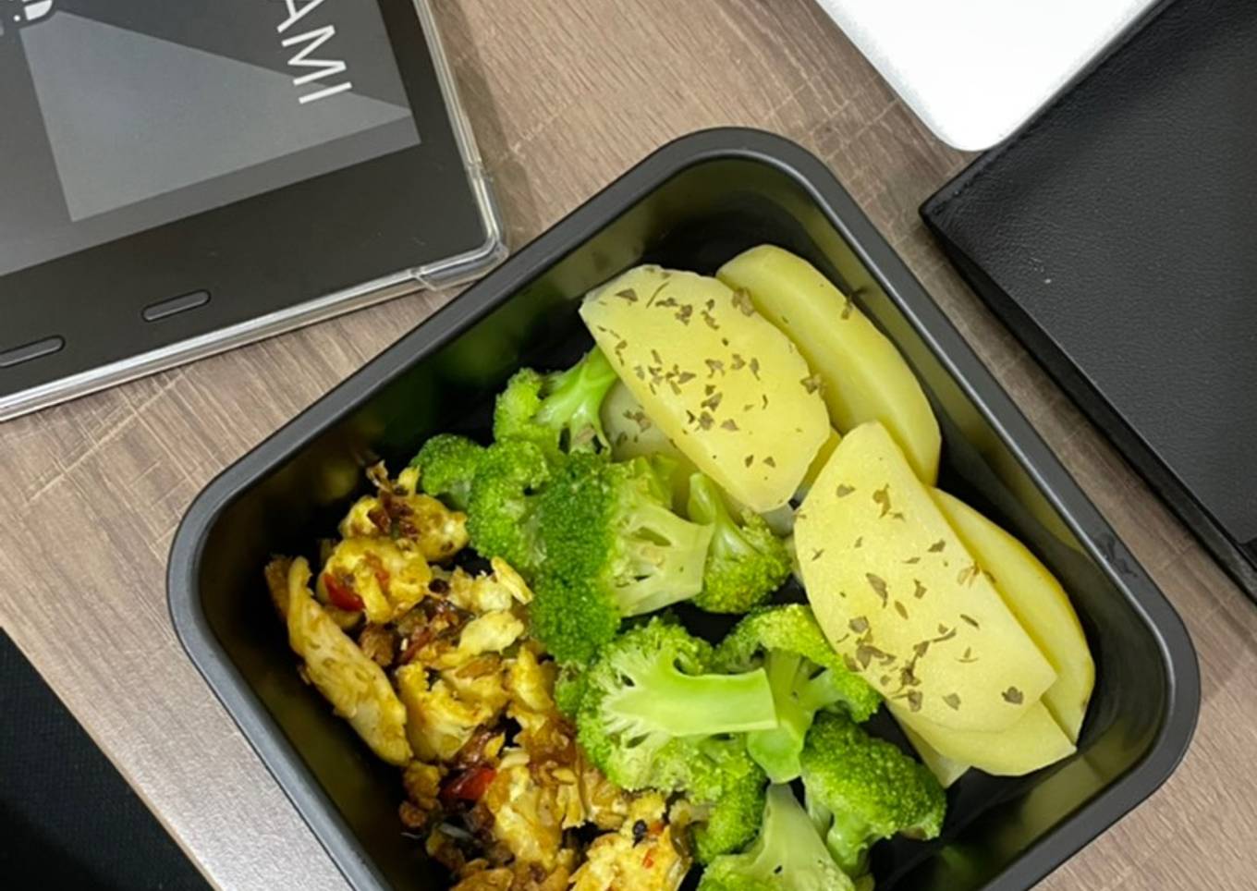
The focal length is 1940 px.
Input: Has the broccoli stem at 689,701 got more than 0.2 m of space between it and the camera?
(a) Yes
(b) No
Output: a
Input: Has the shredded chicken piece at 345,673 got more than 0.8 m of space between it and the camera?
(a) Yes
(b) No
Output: b
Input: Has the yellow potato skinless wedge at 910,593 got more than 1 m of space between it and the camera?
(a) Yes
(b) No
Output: b
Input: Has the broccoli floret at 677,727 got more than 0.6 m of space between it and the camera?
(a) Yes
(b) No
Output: b
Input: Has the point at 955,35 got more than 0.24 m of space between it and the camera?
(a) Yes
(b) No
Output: a
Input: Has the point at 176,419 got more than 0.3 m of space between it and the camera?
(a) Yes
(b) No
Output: a
